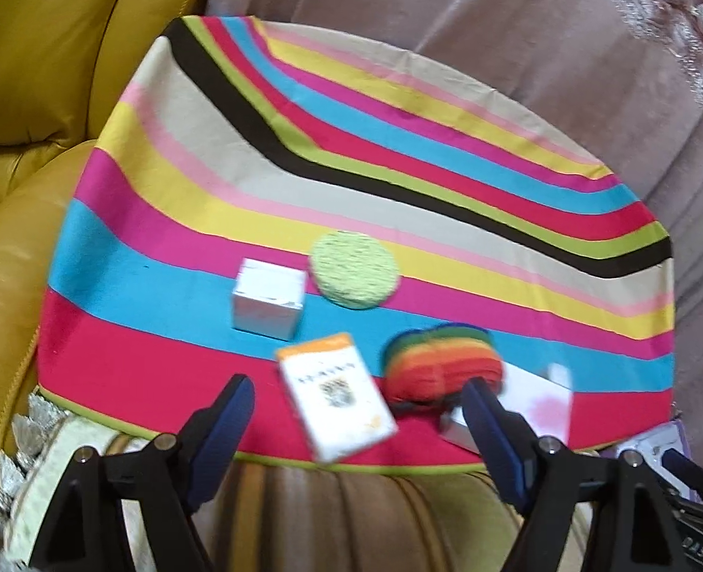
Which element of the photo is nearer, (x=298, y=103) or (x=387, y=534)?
(x=387, y=534)

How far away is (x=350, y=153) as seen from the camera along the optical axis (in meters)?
0.43

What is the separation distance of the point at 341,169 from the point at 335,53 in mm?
260

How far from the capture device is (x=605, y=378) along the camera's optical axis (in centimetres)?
29.4

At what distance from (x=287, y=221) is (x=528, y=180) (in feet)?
1.63

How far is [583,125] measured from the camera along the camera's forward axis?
504mm

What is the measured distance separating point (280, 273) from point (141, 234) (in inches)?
5.18

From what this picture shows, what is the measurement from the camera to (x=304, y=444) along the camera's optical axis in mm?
175

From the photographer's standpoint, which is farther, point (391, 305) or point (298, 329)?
point (391, 305)

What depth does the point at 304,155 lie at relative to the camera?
379 mm

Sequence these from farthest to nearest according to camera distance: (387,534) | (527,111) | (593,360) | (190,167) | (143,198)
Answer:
(527,111) → (593,360) → (190,167) → (143,198) → (387,534)

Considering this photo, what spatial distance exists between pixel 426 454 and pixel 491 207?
15.78 inches

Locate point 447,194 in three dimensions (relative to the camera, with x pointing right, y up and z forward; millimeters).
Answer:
(140, 135, 437)

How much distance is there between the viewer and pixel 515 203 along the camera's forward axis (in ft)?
1.63

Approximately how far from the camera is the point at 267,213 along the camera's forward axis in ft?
0.97

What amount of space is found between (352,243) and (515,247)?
26.2 cm

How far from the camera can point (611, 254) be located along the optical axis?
0.47 meters

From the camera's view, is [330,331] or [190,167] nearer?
[330,331]

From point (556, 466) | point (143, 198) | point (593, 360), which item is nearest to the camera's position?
point (556, 466)

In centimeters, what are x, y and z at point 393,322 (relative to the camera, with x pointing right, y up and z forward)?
(3.4, -3.0, 25.6)

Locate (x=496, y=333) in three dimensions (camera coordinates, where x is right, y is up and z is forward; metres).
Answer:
(0.140, -0.046, 0.284)

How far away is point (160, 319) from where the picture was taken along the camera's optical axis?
196mm

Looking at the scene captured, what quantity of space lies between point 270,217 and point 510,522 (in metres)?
0.31
